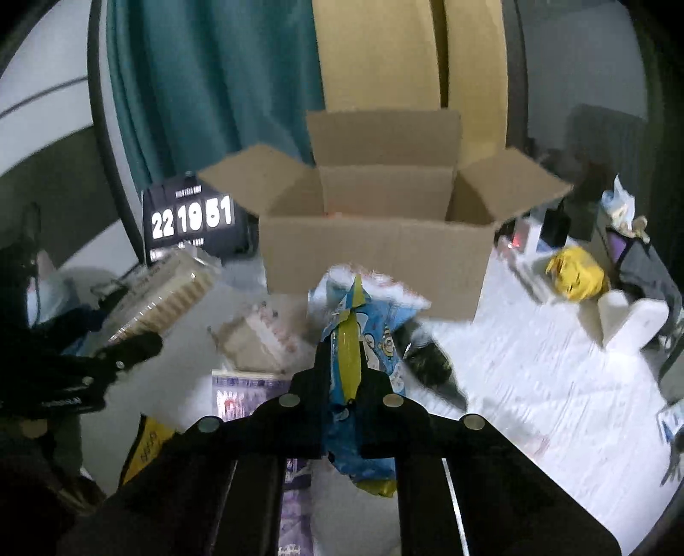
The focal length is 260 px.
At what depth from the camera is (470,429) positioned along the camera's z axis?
0.200ft

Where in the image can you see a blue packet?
[376,338]

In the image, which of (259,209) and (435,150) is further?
(435,150)

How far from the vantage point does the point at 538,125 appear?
429mm

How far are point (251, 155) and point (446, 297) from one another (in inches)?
14.38

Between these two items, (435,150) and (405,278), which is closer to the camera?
(405,278)

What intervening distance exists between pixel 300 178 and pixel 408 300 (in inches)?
11.34

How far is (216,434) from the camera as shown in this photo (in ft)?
0.198

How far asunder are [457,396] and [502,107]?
1.381 feet

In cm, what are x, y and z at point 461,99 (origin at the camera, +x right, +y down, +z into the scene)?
(19.5, -28.7, 31.2)

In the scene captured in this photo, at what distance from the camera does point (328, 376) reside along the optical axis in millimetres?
93

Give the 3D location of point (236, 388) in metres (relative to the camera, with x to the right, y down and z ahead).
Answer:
(-0.096, 0.102, 0.217)

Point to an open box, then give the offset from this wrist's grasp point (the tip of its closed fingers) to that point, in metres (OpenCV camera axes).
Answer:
(376, 252), offset (0.039, -0.064, 0.142)

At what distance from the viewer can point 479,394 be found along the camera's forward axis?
0.221 m

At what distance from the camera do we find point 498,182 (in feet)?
0.962

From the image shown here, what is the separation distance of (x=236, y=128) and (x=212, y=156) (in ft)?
0.317

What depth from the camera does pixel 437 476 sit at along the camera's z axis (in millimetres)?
45

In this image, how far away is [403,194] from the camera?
0.464 m

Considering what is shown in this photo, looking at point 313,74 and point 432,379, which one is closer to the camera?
point 432,379
